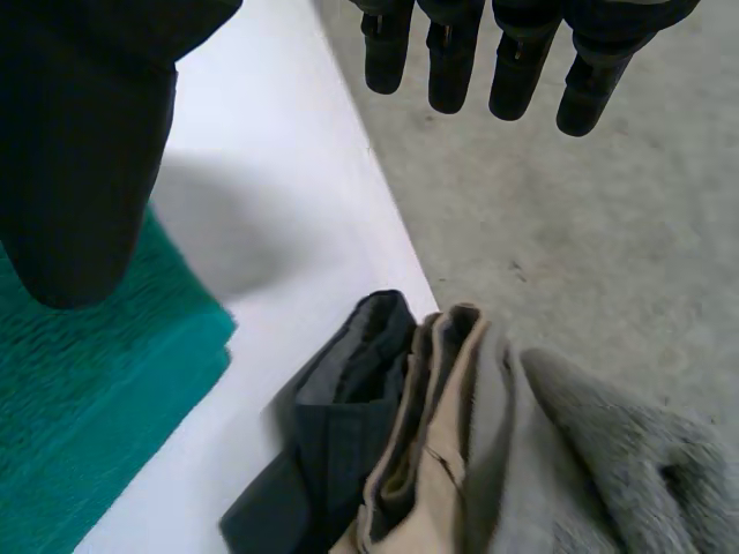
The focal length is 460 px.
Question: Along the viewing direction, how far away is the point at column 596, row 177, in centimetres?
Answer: I'd say 49.5 centimetres.

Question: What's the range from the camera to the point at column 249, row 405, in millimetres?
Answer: 209 millimetres.

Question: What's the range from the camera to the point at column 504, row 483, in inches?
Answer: The camera is 6.7 inches from the point at column 504, row 483.

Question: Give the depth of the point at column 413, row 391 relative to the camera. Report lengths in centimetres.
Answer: It's about 23.0 centimetres away.

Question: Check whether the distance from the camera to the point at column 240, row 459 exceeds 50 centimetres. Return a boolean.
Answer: false

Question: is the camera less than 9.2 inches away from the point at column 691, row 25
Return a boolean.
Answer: false

